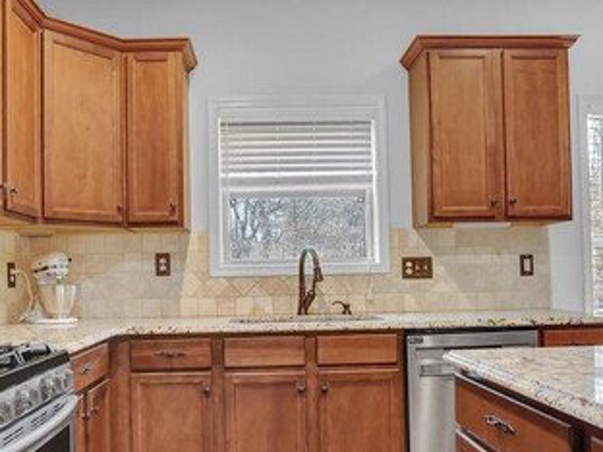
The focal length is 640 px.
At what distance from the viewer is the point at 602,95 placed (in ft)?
12.3

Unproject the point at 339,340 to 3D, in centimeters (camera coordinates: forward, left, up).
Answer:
(283, -17, -52)

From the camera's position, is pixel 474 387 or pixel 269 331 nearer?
pixel 474 387

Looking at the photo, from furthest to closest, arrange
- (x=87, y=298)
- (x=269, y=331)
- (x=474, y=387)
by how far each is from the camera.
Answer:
(x=87, y=298)
(x=269, y=331)
(x=474, y=387)

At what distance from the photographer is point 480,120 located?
3266mm

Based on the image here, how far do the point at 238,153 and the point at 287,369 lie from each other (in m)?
1.31

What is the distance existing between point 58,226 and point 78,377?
96 cm

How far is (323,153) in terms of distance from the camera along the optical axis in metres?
3.58

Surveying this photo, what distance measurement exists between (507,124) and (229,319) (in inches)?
67.2

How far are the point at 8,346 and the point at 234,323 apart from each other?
1313 millimetres

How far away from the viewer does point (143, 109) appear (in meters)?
3.13

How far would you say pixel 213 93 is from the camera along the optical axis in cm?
354

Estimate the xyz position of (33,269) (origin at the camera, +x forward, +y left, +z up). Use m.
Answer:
(3.03, 1.31, -0.21)

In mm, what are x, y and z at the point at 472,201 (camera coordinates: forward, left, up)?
(3247, -851, 113)

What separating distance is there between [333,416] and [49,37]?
2.09 meters

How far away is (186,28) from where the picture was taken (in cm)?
357

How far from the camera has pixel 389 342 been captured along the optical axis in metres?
2.85

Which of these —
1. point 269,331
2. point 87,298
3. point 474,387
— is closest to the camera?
point 474,387

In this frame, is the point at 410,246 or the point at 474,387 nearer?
the point at 474,387

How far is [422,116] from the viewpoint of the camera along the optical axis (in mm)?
3366

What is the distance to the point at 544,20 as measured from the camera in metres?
3.76

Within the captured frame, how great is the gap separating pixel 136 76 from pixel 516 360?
236 cm
